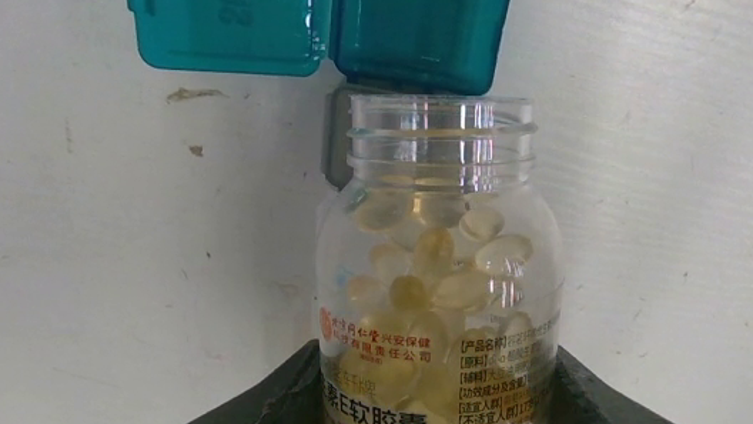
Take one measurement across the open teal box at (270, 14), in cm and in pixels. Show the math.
Physical span ~ 7.7 cm
Opposite edges: (134, 14), (505, 14)
Span in the image = 505 - 134 = 371 px
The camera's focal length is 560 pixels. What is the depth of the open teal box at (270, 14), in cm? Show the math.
Distance from the camera = focal length * physical span / span in the image = 560 * 7.7 / 371 = 11.6 cm
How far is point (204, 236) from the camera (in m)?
0.179
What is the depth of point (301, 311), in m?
0.195
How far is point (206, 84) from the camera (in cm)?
15.4
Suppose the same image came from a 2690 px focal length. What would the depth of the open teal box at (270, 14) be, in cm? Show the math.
Distance from the camera = focal length * physical span / span in the image = 2690 * 7.7 / 371 = 55.8 cm
